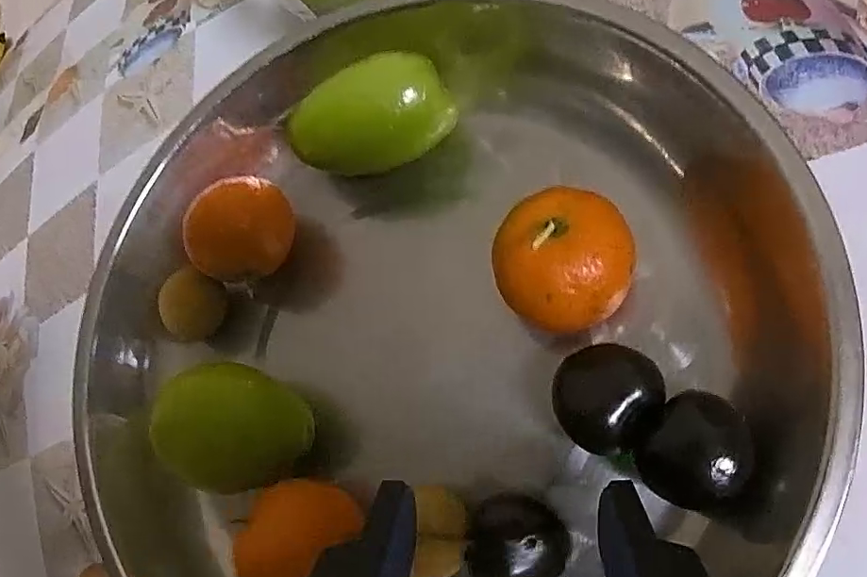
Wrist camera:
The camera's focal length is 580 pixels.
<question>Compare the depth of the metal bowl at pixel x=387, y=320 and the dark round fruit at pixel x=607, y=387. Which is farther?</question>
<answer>metal bowl</answer>
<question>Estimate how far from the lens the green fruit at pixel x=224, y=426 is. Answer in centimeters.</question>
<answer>14.6</answer>
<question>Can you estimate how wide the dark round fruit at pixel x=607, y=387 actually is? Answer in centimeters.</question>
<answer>2.7</answer>
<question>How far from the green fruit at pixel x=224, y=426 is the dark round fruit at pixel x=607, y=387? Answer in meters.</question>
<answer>0.103</answer>
